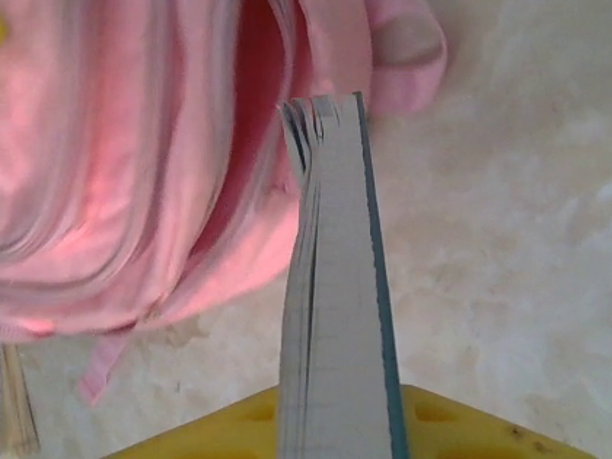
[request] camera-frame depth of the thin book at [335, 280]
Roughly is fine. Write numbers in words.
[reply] Eight centimetres
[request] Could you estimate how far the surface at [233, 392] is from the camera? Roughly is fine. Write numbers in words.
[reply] Thirty-eight centimetres
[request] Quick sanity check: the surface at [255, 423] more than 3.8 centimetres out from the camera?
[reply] Yep
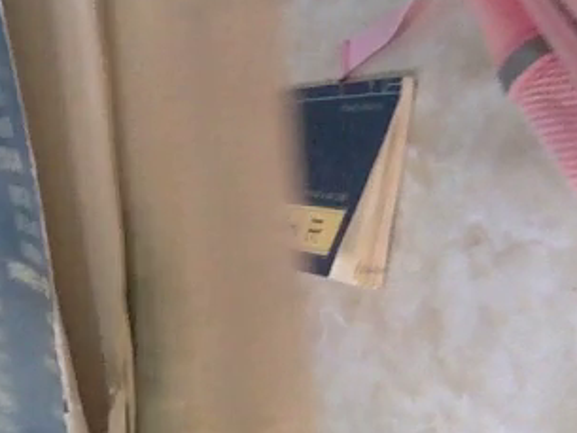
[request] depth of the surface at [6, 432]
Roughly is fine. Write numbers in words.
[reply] Twelve centimetres
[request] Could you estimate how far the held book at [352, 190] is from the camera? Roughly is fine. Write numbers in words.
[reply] Forty-seven centimetres
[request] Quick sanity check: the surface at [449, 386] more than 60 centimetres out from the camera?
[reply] Nope
